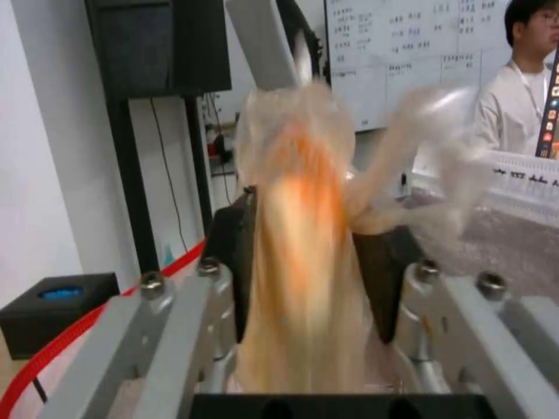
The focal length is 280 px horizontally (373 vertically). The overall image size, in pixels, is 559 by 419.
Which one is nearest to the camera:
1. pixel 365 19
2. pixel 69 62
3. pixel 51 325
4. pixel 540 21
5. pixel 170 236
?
pixel 51 325

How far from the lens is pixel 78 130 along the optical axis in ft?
2.413

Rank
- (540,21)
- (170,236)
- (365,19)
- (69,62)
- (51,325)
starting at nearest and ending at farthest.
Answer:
(51,325), (69,62), (170,236), (540,21), (365,19)

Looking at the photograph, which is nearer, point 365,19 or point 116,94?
point 116,94

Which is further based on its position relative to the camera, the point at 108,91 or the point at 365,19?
the point at 365,19

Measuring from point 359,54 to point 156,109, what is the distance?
187.3 centimetres

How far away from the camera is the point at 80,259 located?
732 mm

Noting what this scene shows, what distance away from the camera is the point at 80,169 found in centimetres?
74.0

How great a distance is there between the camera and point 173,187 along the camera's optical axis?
46.21 inches

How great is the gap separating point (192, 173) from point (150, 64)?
0.589 meters

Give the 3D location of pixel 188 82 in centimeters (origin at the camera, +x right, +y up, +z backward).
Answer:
(-31.6, 33.1, -97.3)

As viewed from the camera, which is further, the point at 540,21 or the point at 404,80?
the point at 404,80

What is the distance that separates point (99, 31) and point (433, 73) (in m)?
2.480

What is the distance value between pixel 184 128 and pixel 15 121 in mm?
673

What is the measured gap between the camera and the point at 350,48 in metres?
2.376

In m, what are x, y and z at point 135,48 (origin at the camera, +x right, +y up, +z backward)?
(-0.390, 0.330, -0.762)

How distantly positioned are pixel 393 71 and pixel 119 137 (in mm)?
2271

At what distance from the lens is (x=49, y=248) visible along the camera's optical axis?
2.375 ft

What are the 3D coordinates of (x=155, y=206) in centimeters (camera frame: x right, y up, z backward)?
(-45.5, 1.1, -103.1)

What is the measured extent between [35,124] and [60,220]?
177 mm

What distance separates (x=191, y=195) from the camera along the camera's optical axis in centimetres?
133.8

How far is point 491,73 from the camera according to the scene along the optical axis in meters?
2.354

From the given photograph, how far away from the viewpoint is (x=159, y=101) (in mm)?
1090
